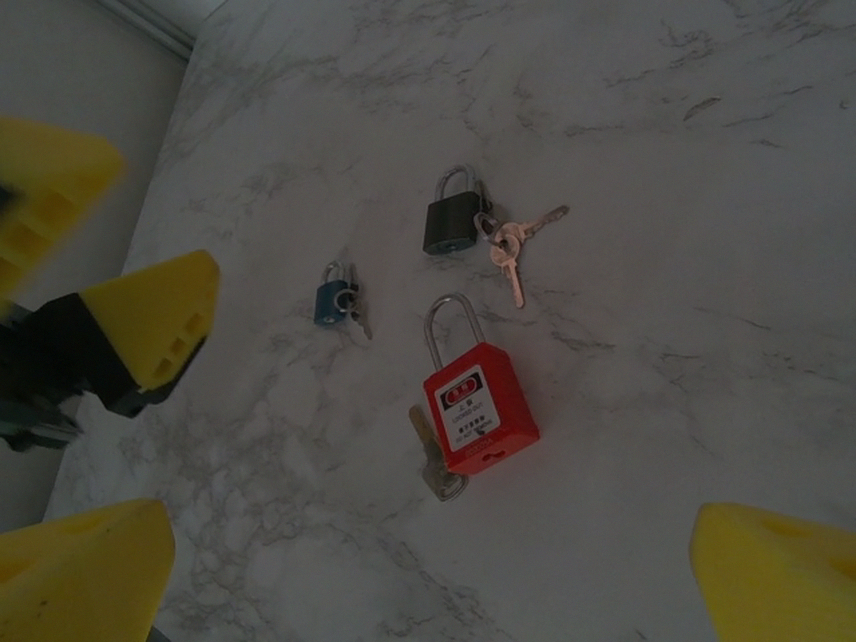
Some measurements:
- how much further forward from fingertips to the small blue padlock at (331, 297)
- 0.239 metres ahead.
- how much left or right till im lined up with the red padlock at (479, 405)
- I'd say 0.020 metres to the right.
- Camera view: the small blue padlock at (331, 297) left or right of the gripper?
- From what I can see, left.
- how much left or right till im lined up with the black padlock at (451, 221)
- Something like 0.010 metres to the right.
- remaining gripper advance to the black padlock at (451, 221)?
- Approx. 0.205 metres.
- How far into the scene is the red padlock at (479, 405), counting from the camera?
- 0.223 metres.
